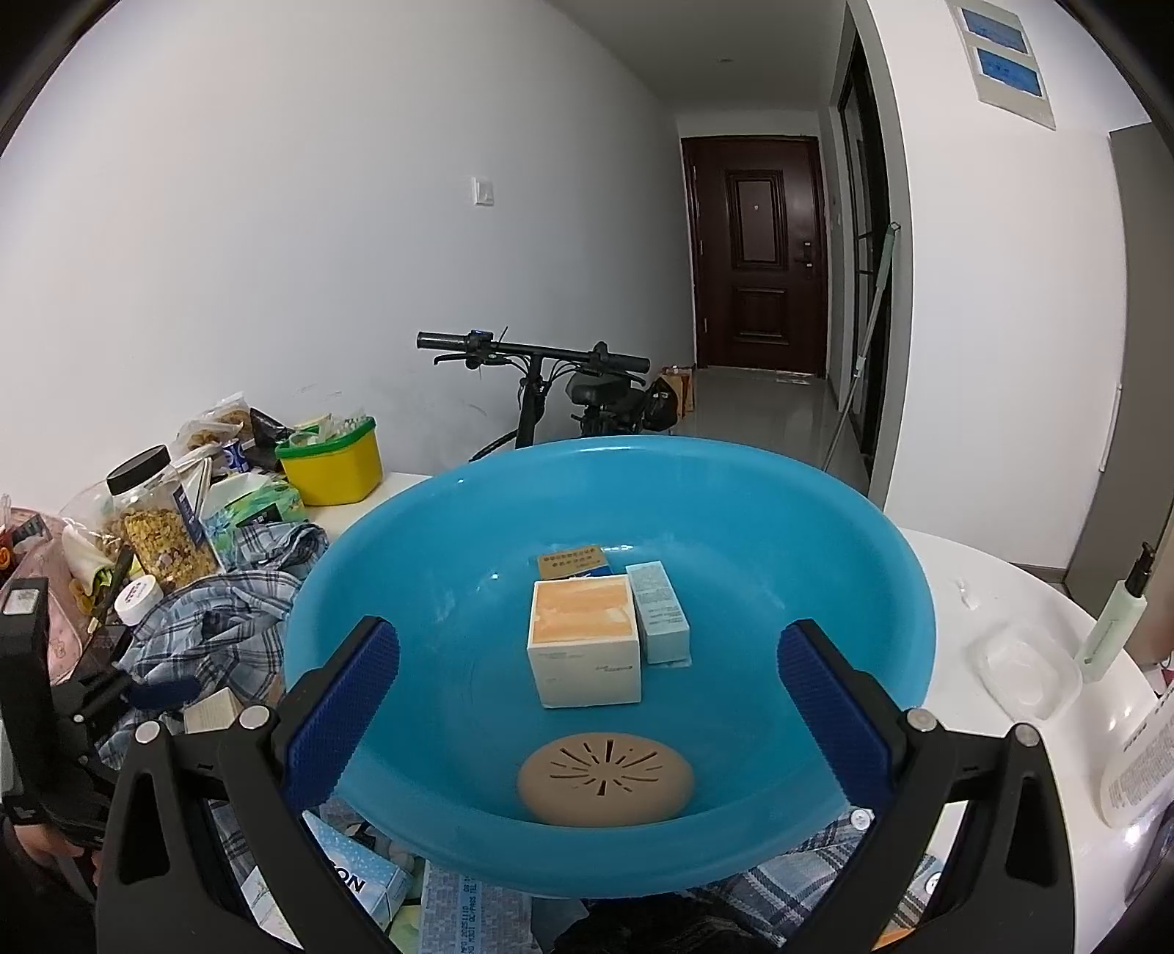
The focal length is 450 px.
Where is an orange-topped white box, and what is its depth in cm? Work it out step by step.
Location: (584, 646)
Opposite edges: (527, 646), (638, 638)
Size in the image = √((638 − 527)² + (646 − 638)²) = 111 px
Physical size ≈ 5.8 cm
Depth = focal length × physical size ÷ size in the image = 450 × 5.8 ÷ 111 = 23.5 cm
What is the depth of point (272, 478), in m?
0.492
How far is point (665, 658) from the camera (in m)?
0.272
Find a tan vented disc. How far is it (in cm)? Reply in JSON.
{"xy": [606, 778], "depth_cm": 16.8}
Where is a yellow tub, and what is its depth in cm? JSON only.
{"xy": [334, 467], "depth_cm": 50.3}
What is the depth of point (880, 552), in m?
0.203
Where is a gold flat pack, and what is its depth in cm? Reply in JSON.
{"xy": [573, 563], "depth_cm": 35.4}
